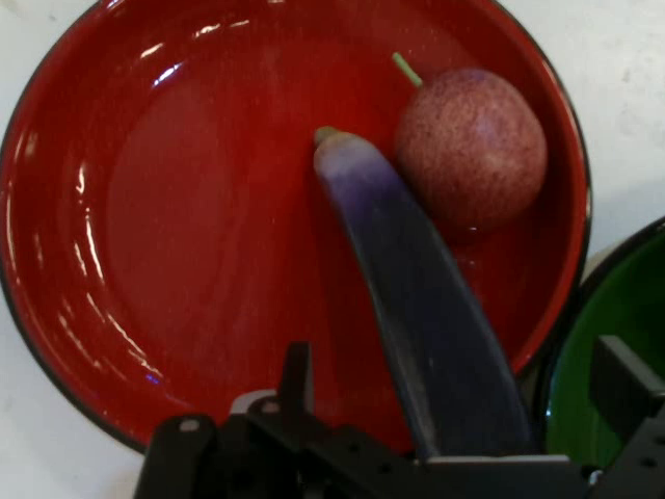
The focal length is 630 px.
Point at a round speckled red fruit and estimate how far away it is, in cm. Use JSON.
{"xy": [469, 146], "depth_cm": 23.9}
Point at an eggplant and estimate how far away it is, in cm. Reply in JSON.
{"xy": [417, 281], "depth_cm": 21.1}
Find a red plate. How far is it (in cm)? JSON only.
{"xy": [187, 207], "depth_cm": 28.9}
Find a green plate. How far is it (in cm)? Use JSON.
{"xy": [612, 312], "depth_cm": 25.9}
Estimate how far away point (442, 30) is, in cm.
29.9
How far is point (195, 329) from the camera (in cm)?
27.2
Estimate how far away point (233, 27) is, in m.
0.307
